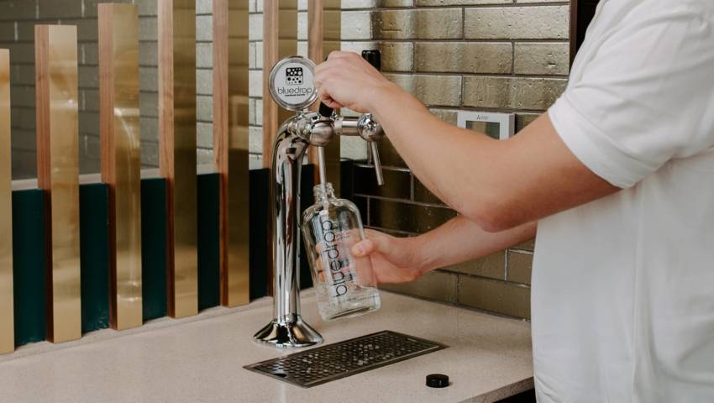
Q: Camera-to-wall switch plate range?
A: 9.6 ft.
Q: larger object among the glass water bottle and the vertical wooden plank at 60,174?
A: The vertical wooden plank.
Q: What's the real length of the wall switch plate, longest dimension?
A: 0.4 ft.
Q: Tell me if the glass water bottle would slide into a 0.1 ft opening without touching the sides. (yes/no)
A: No.
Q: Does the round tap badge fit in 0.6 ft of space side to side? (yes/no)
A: Yes.
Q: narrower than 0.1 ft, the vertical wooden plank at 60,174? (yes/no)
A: No.
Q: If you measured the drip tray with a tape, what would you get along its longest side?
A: 1.2 ft.
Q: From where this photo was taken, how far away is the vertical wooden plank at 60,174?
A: 8.5 ft.
